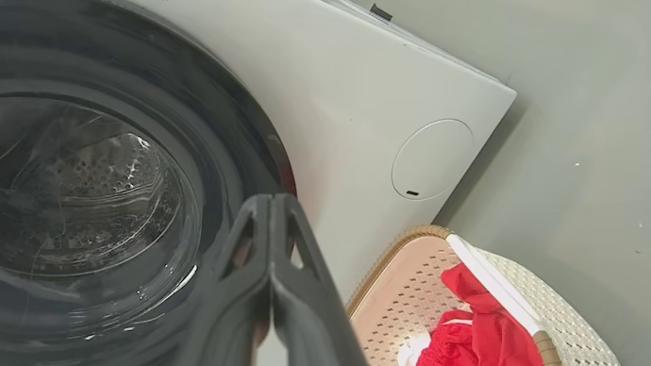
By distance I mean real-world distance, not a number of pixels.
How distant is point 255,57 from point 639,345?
1.444 ft

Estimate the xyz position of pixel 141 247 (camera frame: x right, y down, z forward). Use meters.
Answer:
(-0.227, 0.080, 0.558)

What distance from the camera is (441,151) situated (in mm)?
575

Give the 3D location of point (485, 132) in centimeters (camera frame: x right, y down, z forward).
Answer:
(19.6, -6.1, 58.4)

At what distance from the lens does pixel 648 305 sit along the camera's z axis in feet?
1.409

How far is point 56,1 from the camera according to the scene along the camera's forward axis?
34.2 centimetres

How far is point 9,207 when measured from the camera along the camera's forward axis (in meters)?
0.480

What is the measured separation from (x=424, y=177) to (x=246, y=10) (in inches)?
11.69

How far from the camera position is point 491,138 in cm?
64.1

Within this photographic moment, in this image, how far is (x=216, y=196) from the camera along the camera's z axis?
1.601ft

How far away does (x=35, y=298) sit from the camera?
0.529 meters

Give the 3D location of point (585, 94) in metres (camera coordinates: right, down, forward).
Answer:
(0.292, -0.099, 0.540)

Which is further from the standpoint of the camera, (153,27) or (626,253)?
(626,253)

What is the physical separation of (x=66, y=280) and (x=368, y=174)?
1.291 feet

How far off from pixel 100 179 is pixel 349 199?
28.9 centimetres

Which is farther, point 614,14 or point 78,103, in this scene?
point 614,14

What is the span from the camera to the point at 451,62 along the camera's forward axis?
52.0cm

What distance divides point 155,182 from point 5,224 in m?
0.171

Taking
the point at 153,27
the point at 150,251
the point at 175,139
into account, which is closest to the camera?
the point at 153,27

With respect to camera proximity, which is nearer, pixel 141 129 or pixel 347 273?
pixel 141 129

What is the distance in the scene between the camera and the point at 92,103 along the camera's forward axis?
0.413 meters

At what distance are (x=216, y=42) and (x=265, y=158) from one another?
11.9 cm

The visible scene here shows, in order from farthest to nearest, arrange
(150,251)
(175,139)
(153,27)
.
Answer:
(150,251) → (175,139) → (153,27)
